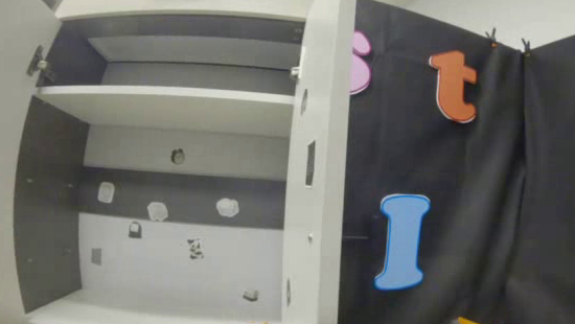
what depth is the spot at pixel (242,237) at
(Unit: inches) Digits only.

29.4

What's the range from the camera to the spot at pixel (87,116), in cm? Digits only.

62.4

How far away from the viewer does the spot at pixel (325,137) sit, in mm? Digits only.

236

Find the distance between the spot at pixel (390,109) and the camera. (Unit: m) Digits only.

0.915

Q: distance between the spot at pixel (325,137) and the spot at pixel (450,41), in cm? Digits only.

100.7

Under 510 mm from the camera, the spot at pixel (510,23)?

no

